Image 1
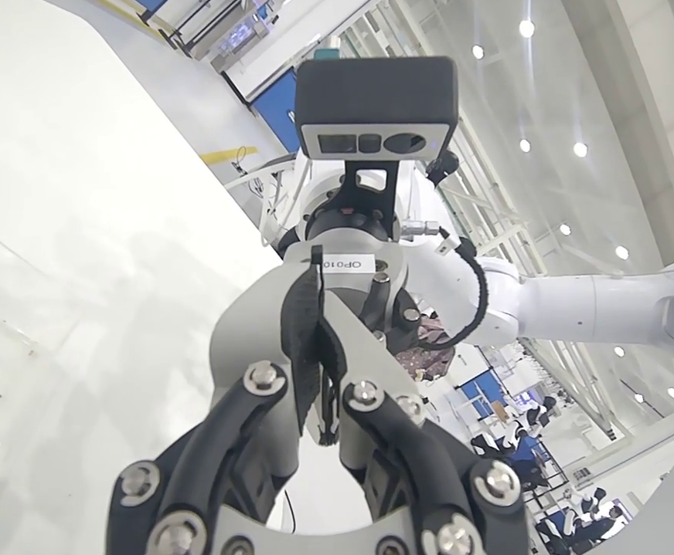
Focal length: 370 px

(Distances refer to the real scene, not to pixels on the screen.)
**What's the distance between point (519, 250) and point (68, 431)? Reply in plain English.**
Just about 609.1 cm.

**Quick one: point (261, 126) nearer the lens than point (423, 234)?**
no

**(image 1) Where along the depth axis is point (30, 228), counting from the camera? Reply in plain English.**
24.5 cm or so.

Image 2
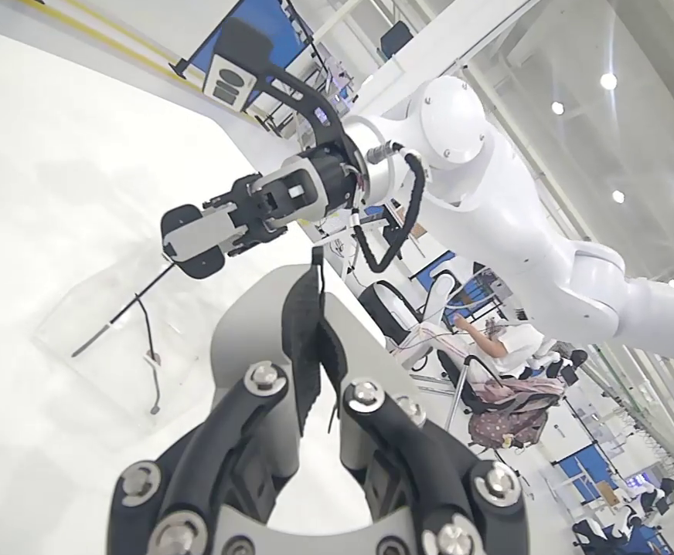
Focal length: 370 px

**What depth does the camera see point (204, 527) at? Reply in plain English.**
Close to 5.7 cm.

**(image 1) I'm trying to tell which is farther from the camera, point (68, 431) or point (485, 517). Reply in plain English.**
Point (68, 431), by depth.

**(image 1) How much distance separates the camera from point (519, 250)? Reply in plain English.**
557.0 cm.

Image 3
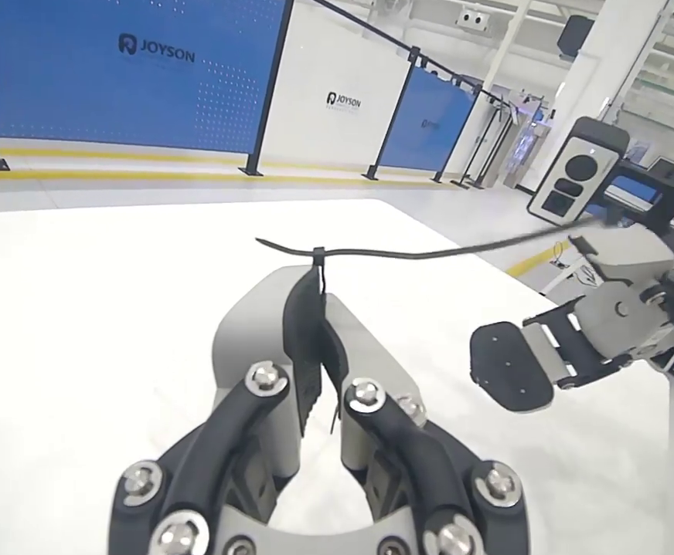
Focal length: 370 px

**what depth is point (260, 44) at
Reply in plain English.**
233.8 cm.

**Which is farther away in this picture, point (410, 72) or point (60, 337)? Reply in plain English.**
Point (410, 72) is the farther one.

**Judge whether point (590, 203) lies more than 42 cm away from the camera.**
no

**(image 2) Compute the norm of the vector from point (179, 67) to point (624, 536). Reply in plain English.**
Roughly 653.4 cm in a straight line.

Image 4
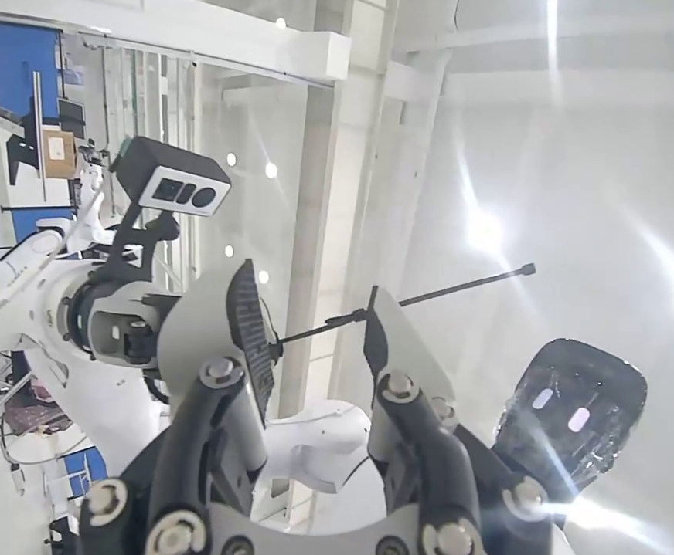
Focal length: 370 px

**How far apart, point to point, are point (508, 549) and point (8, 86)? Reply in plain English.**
484.7 cm or so.

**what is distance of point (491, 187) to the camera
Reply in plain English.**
Estimated at 318.9 cm.

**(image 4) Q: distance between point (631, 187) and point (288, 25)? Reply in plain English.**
Looks like 373.6 cm.

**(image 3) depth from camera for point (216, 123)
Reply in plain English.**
242.3 cm or so.

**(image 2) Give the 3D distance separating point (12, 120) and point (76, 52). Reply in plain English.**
Somewhere around 245.7 cm.

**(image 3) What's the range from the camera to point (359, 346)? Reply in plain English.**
Maybe 10.3 cm.

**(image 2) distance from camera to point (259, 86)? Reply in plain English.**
I'd estimate 25.9 cm.

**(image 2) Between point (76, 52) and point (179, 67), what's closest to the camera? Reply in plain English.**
That's point (76, 52).

